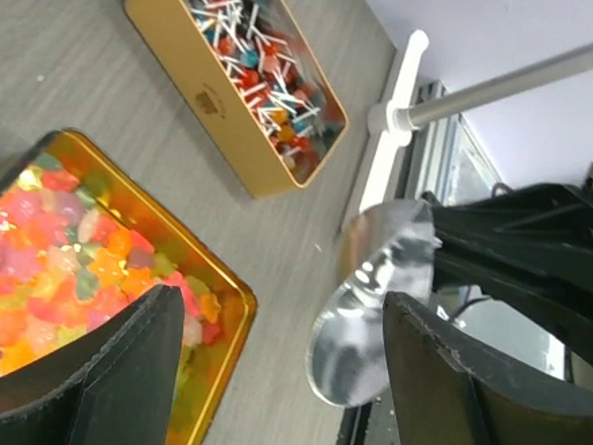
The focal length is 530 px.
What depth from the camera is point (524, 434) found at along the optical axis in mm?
60

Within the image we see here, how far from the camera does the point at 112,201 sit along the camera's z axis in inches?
12.91

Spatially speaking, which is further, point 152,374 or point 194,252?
point 194,252

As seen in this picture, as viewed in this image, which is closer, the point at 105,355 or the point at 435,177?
the point at 105,355

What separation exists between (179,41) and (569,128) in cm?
67.7

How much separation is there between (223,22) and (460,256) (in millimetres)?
287

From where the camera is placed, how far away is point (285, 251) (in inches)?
18.62

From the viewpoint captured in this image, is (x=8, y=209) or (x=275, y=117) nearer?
(x=8, y=209)

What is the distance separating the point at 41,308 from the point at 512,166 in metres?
0.83

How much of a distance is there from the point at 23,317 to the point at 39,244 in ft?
0.13

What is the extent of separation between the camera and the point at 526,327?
0.91m

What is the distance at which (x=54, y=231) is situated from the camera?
0.30 meters

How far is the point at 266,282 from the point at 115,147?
0.17 m

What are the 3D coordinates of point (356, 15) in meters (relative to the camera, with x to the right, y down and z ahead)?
(0.074, -0.255, 0.654)

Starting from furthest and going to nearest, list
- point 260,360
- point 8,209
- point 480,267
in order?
1. point 260,360
2. point 8,209
3. point 480,267

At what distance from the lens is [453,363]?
8.8 centimetres

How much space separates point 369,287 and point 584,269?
10.6cm

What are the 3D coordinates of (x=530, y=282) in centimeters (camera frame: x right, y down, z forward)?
(10.8, 2.8, 24.4)

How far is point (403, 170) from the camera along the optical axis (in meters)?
0.70

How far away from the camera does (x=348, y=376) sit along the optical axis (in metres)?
0.18

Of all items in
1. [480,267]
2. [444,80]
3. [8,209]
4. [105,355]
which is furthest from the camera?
[444,80]

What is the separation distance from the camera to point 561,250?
0.23 meters

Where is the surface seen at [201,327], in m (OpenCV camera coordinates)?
(-0.066, 0.072, 0.365)
